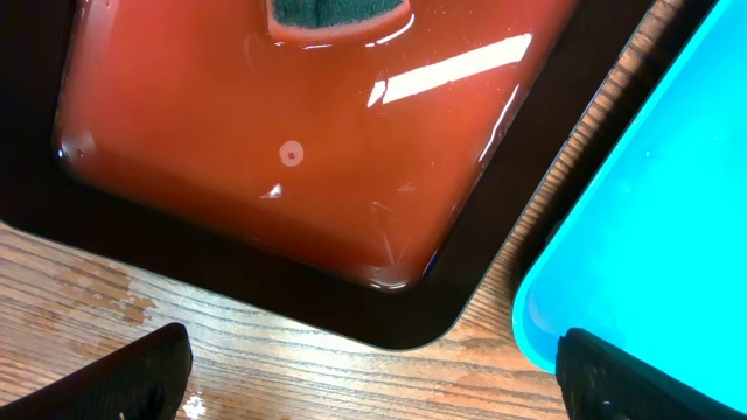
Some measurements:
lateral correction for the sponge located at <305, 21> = left
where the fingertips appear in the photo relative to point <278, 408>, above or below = above
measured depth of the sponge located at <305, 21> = 5.8 inches
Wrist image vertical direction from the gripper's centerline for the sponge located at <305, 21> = up
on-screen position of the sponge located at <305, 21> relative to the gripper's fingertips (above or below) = above
